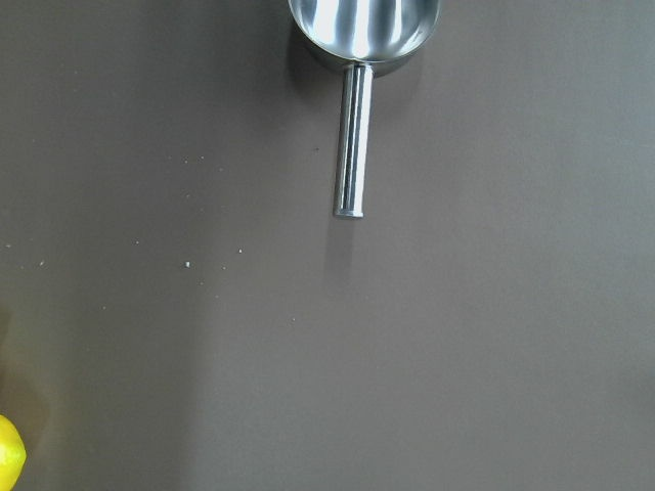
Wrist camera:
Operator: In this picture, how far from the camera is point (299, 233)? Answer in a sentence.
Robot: Point (299, 233) sits about 33.8 centimeters away.
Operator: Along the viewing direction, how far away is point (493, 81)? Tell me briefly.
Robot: Close to 34.8 centimeters.
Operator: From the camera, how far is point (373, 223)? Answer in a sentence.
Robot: It's 34.3 centimeters away.
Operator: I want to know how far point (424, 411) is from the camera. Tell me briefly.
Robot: Close to 34.9 centimeters.
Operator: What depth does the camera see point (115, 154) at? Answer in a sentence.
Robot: The depth is 32.5 centimeters.
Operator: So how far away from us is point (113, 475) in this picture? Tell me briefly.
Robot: Estimated at 33.0 centimeters.
